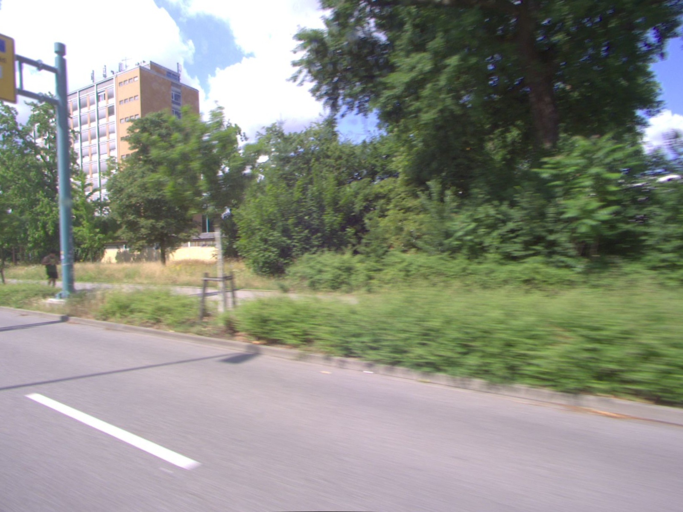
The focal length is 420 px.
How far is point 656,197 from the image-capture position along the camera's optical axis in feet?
33.1

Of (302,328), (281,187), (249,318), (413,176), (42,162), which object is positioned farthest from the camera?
(42,162)

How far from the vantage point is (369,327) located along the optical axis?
226 inches

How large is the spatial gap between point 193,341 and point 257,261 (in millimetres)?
11205

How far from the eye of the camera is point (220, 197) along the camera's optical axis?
28.3 ft

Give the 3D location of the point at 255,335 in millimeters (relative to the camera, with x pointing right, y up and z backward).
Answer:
(-1531, -1346, -7340)

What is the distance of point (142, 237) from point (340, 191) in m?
14.7

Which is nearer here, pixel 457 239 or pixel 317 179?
pixel 457 239

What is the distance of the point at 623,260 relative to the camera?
1021 cm

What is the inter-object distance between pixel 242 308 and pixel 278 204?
14749 mm

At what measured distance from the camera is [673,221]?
9605 millimetres

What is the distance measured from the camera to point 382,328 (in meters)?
5.84

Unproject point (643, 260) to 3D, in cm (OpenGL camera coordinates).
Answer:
(697, -11, -999)

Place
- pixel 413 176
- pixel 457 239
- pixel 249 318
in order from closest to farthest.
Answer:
pixel 249 318
pixel 457 239
pixel 413 176

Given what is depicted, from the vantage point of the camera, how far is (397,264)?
42.8ft

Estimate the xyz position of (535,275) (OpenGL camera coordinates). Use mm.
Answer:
(4771, -473, -10548)

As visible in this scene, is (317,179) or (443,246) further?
(317,179)

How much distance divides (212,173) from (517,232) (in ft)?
30.2

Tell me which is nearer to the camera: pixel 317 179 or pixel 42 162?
pixel 317 179

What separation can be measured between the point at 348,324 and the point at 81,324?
24.2 ft

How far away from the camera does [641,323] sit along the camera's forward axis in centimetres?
459

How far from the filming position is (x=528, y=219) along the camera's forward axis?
1039cm

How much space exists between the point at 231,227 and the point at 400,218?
15846 mm
